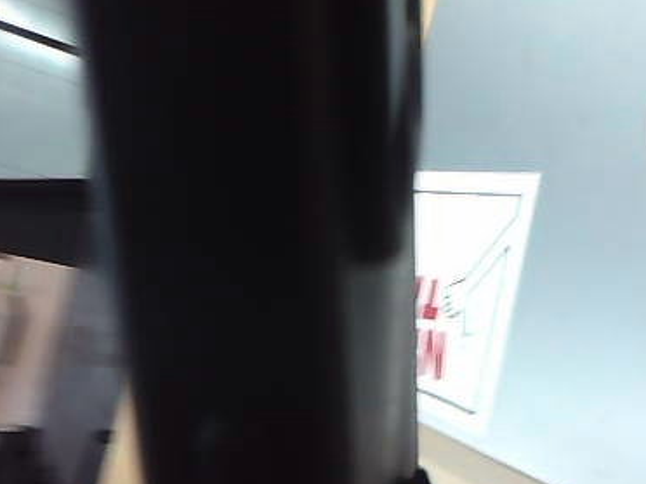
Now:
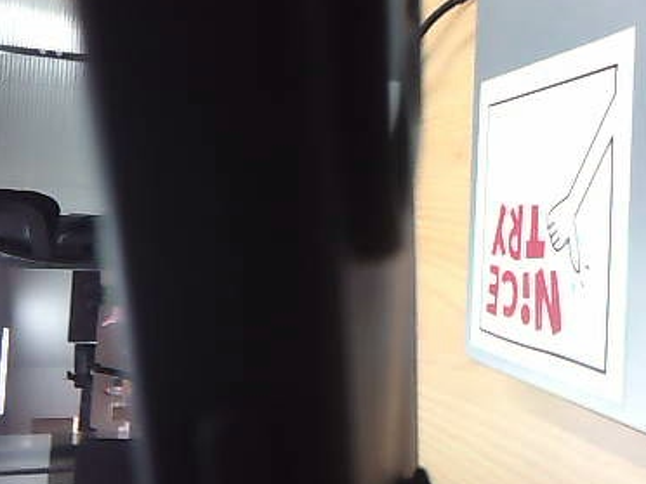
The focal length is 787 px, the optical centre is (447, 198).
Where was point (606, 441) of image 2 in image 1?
[455, 467]
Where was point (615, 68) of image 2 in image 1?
[519, 197]
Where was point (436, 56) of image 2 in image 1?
hidden
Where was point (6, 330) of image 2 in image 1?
out of view
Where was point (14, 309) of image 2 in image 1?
out of view
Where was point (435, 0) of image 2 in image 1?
hidden
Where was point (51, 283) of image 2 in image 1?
out of view
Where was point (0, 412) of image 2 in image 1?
out of view
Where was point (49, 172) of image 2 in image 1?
out of view
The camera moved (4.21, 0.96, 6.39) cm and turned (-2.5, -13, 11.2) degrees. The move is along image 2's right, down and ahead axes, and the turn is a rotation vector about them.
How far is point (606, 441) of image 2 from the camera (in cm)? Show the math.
Match in image 1: (455, 467)
Lens distortion: small
With the camera's turn undone = (455, 467) rotated by (2.5, 13, -11.2) degrees = (685, 414)
Parallax in x = 685 − 606 = 79 px
Pixels from centre = 685 − 447 = 238 px
Depth = (focal length × move right − pixels from centre × move ahead) / parallax = (787 × 4.21 − 238 × 6.39) / 79 = (3313.27 − 1520.82) / 79 = 1792.45 / 79 = 22.7 cm
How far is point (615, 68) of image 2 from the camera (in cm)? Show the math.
Match in image 1: (519, 197)
Lens distortion: small
With the camera's turn undone = (519, 197) rotated by (2.5, 13, -11.2) degrees = (700, 129)
Parallax in x = 700 − 615 = 85 px
Pixels from centre = 700 − 447 = 253 px
Depth = (focal length × move right − pixels from centre × move ahead) / parallax = (787 × 4.21 − 253 × 6.39) / 85 = (3313.27 − 1616.67) / 85 = 1696.6 / 85 = 20.0 cm
